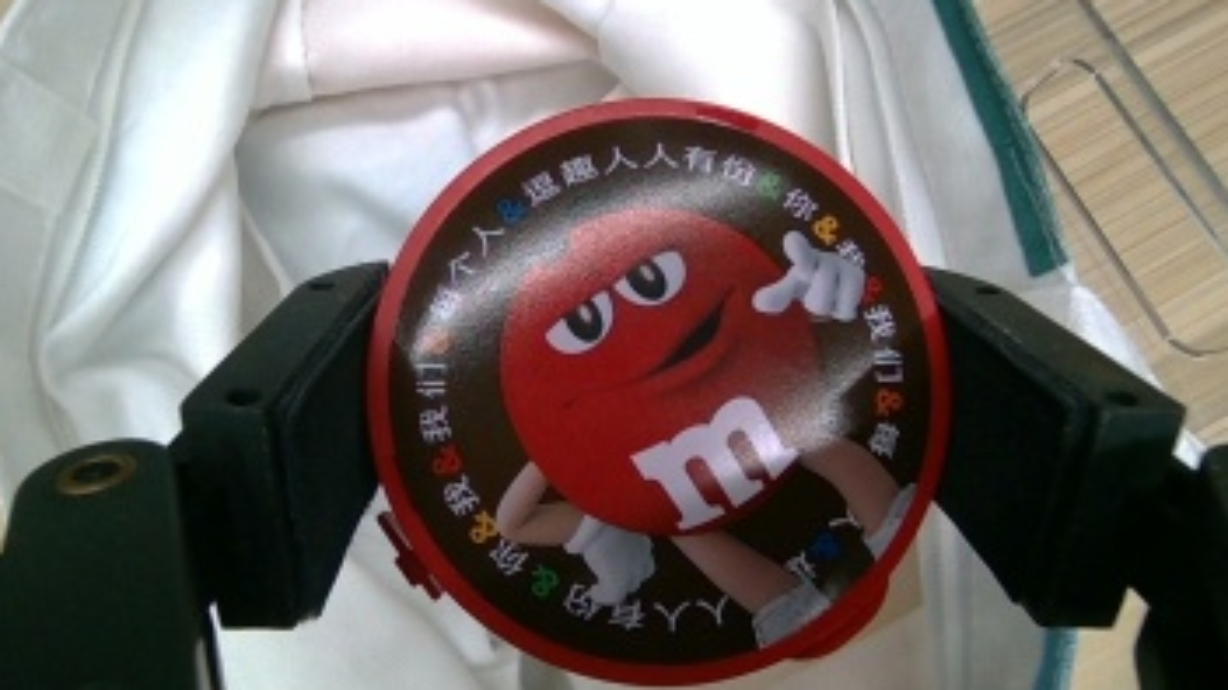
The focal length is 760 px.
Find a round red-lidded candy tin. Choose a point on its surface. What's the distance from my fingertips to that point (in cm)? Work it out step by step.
Where the fingertips would meet: pixel (662, 329), depth ≈ 11.2 cm
Round red-lidded candy tin: pixel (659, 401), depth ≈ 7.2 cm
Forward = object depth - fingertip depth = 7.2 - 11.2 = -4.0 cm
Right of the fingertips ≈ -0.4 cm
Down from the fingertips ≈ 0.6 cm
Distance = √(forward² + right² + down²) = √((-4.0)² + (-0.4)² + 0.6²) = 4.1 cm
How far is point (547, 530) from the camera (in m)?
0.071
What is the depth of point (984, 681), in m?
0.141
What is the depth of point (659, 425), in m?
0.072
